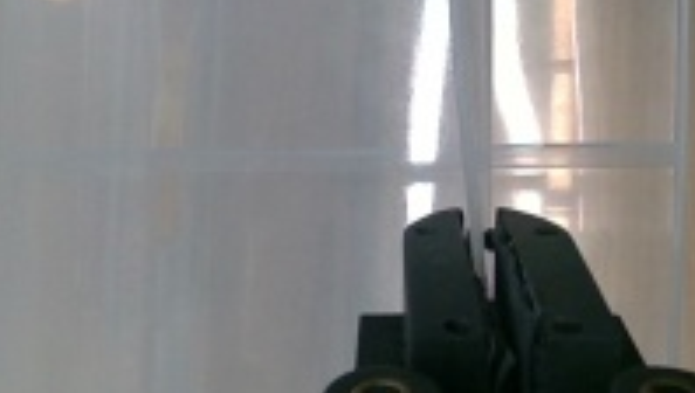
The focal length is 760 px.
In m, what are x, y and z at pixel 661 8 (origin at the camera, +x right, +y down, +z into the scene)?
(0.111, -0.066, 0.263)

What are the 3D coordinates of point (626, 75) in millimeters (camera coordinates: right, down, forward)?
(99, -43, 266)

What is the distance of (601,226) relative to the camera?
10.38 inches

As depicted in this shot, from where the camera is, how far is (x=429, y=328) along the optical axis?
83 millimetres

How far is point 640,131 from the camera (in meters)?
0.26

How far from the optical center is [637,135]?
0.26m

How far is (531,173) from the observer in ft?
0.90

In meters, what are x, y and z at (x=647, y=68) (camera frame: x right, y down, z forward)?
(0.106, -0.045, 0.264)

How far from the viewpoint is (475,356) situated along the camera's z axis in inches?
3.19

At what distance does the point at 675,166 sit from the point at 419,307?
0.655 feet

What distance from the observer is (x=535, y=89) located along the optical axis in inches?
10.82

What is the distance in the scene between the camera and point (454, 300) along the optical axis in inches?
3.52

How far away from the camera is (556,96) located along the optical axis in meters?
0.27
